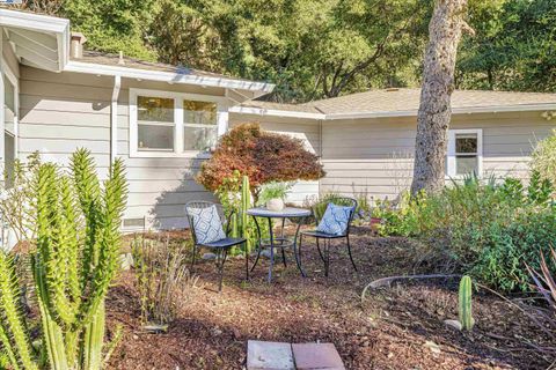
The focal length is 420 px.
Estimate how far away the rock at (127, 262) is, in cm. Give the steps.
Endpoints: (126, 253), (126, 270)
True size ~ 19.9 cm
Apparent size = 270 - 253 = 17 px
Depth = focal length * true size / apparent size = 420 * 19.9 / 17 = 491.6 cm
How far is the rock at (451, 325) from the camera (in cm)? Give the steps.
Endpoints: (444, 320), (462, 328)
True size ~ 15.8 cm
Apparent size = sqrt((462 - 444)**2 + (328 - 320)**2) = 20 px
Depth = focal length * true size / apparent size = 420 * 15.8 / 20 = 331.8 cm
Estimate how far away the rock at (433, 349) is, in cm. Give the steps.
Endpoints: (425, 341), (440, 353)
True size ~ 13.7 cm
Apparent size = sqrt((440 - 425)**2 + (353 - 341)**2) = 19 px
Depth = focal length * true size / apparent size = 420 * 13.7 / 19 = 302.8 cm
